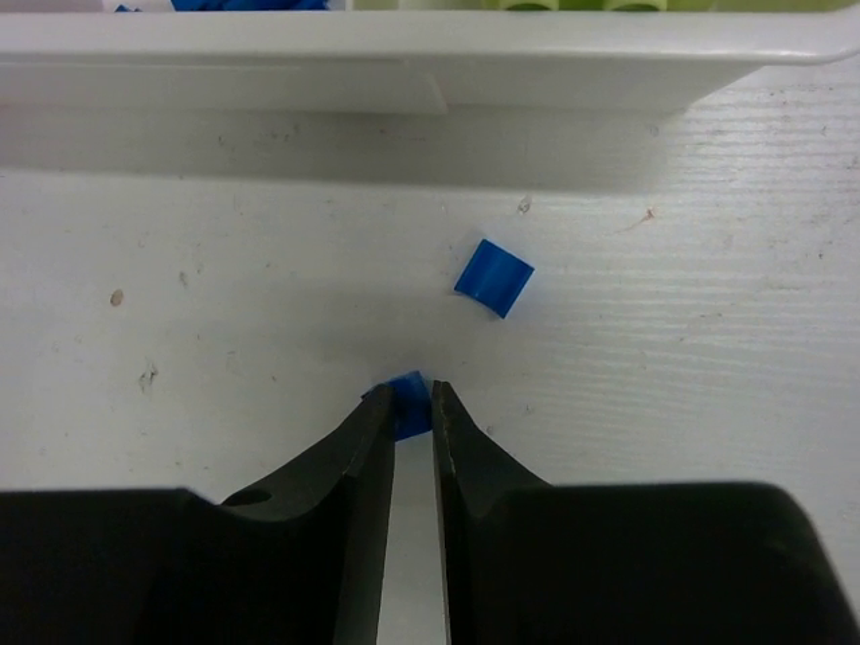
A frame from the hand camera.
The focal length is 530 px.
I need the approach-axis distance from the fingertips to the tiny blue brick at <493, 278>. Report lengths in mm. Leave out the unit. 21
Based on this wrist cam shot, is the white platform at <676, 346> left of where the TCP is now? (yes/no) no
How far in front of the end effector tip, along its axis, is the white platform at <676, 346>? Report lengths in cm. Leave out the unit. 0.6
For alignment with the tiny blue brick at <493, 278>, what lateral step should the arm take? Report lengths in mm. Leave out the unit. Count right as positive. 22
